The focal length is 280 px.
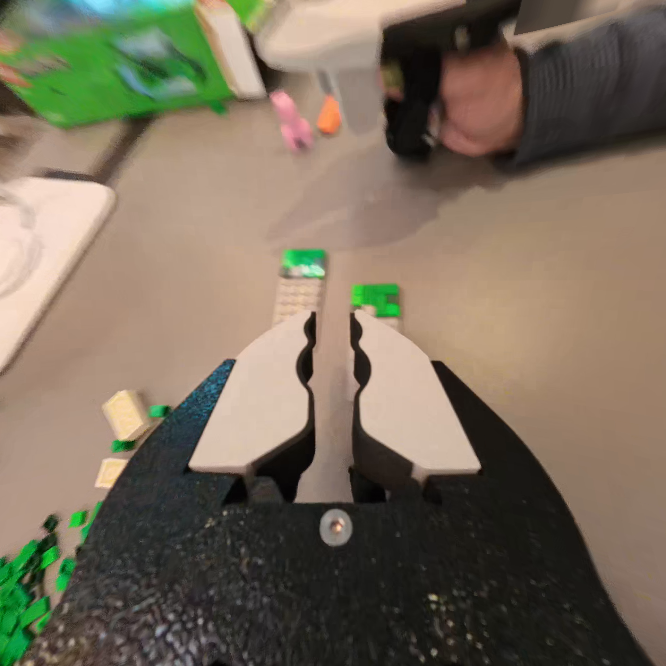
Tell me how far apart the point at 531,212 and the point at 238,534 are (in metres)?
0.250

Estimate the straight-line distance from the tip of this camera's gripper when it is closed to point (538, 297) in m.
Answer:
0.136

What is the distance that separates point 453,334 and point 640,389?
0.097 m

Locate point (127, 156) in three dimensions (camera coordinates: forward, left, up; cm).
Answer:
(31.9, 23.4, 20.1)

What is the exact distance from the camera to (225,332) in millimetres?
213

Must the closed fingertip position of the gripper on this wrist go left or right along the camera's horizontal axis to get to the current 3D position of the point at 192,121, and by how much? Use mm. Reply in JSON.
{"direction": "left", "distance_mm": 160}

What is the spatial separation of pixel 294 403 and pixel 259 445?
0.59 inches

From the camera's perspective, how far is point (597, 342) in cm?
16.2

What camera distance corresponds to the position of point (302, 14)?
12.3 centimetres

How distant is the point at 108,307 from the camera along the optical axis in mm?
245

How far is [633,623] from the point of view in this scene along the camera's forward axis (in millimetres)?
120

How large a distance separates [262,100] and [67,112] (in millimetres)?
253

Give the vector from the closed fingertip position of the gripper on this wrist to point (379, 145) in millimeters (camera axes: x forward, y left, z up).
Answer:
(107, -41, 159)

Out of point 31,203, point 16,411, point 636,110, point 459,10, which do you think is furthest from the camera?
point 31,203

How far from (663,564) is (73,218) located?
0.503 m

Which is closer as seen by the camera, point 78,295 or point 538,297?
point 538,297

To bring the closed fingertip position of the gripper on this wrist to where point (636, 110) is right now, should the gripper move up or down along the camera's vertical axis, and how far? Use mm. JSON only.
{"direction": "up", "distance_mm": 131}

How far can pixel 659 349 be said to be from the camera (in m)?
0.155

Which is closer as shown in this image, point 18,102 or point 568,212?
point 568,212

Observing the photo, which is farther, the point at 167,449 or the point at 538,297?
the point at 538,297

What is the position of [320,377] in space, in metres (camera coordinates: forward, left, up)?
(0.187, 0.008, -0.030)

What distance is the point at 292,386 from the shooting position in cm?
8.4

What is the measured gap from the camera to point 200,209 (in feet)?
0.872

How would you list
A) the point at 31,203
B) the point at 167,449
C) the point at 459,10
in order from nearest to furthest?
the point at 167,449
the point at 459,10
the point at 31,203

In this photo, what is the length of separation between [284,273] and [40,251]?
0.882 ft

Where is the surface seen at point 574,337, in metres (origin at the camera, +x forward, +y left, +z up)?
(0.166, -0.143, -0.003)

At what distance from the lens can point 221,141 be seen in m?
0.296
